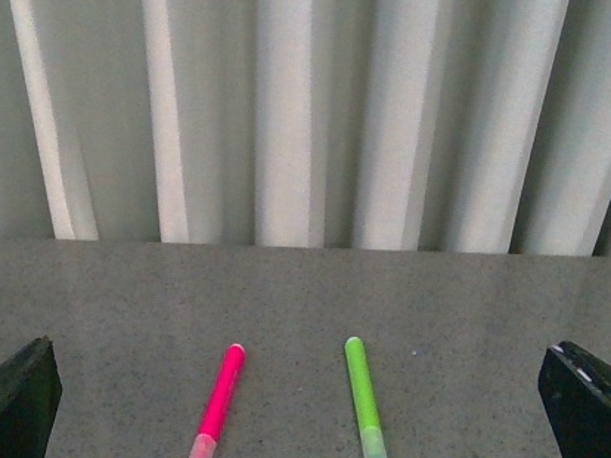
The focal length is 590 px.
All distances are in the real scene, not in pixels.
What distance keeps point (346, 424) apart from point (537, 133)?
0.38 metres

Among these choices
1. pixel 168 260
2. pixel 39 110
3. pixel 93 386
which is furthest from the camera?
pixel 168 260

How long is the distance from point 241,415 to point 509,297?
0.996ft

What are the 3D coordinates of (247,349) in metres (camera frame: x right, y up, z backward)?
(-0.051, -0.103, -0.505)

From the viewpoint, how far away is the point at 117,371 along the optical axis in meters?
0.47

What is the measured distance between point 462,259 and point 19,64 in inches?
20.36

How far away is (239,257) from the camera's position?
0.64 metres

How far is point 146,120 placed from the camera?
2.022 feet

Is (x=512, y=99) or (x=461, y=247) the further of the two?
(x=461, y=247)

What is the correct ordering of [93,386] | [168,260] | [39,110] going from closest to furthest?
[93,386]
[39,110]
[168,260]

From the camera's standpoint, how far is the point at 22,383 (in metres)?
0.08

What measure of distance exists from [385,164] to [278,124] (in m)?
0.12

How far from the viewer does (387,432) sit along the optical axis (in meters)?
0.43

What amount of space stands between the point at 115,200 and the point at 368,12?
0.34 meters

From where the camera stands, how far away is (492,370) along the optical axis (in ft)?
1.65

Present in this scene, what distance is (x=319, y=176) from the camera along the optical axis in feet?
2.06

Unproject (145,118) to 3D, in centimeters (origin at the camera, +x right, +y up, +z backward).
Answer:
(-17.2, 11.8, -61.6)

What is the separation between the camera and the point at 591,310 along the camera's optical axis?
1.931 feet

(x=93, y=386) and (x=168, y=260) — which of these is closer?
(x=93, y=386)

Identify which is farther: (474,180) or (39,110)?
(474,180)

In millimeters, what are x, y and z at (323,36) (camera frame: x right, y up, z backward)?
(16, 179, -548)

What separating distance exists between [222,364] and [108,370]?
0.09m

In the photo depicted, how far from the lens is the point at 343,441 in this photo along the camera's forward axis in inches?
16.72
